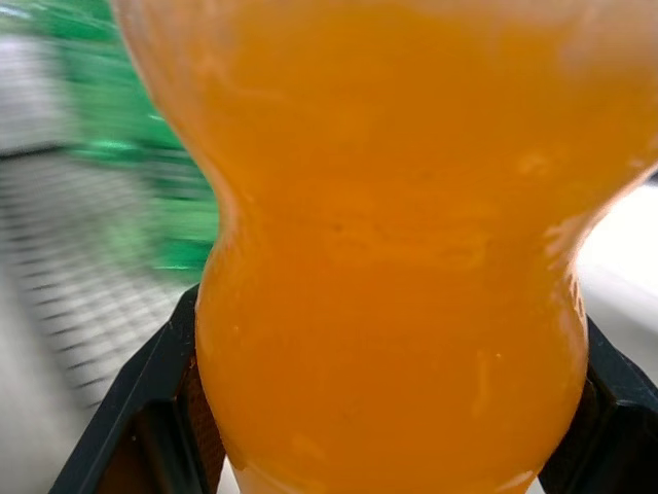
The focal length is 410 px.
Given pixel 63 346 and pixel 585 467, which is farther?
pixel 63 346

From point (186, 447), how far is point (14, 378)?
0.645 feet

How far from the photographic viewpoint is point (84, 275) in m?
0.264

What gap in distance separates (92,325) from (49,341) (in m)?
0.022

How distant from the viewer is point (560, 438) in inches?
2.52

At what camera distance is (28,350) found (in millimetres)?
213

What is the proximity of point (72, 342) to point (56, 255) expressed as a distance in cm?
8.2

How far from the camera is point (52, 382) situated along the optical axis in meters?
0.202

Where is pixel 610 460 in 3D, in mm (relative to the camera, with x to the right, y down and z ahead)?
(43, 32, 61)

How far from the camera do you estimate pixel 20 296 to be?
23.9 cm

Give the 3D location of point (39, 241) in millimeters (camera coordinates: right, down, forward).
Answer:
(-204, -5, 283)

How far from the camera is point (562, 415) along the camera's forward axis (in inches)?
2.43

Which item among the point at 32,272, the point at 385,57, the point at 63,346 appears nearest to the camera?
the point at 385,57

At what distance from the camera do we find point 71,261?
0.272 meters

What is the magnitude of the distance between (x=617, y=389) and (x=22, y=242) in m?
0.338

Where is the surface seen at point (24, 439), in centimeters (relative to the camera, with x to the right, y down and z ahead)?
(-13.7, 8.7, 18.1)

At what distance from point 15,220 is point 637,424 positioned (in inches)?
14.44

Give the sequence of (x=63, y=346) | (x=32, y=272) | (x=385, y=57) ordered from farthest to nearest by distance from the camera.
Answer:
(x=32, y=272)
(x=63, y=346)
(x=385, y=57)

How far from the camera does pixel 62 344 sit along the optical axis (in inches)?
8.70

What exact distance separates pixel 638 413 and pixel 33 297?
0.946ft

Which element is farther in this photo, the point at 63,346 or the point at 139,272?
the point at 139,272

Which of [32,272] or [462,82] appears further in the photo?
[32,272]

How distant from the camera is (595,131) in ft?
0.177
